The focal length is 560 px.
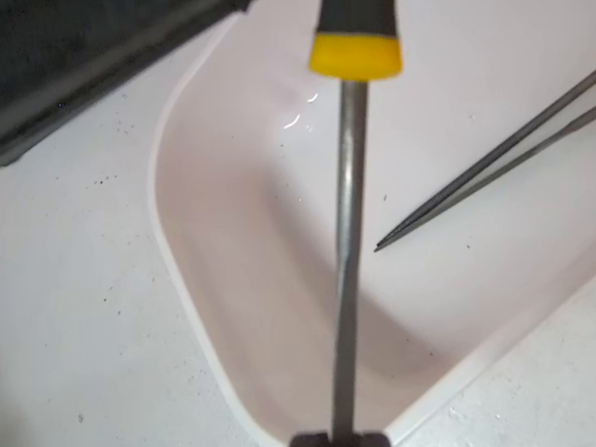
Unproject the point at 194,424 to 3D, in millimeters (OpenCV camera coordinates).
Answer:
(-51, 95, 312)

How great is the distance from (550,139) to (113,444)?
28.3cm

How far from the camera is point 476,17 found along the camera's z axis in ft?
0.773

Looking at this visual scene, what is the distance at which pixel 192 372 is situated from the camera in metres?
0.318

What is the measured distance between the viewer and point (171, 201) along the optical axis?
0.858 feet

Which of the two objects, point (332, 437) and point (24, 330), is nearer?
point (332, 437)

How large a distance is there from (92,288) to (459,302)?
24.5 cm

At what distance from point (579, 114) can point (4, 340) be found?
0.399 m

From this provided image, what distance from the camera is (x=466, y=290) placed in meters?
0.228

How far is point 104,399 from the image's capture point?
0.357 m

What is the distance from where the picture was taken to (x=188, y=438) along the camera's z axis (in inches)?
12.34

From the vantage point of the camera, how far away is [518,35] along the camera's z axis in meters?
0.223

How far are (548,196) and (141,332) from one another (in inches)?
9.45

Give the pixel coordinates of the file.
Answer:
(345, 213)

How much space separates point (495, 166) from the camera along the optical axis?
0.740 ft

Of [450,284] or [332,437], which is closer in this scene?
[332,437]

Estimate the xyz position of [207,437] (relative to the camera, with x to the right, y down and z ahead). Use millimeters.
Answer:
(-44, 99, 306)

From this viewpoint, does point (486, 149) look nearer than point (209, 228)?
Yes
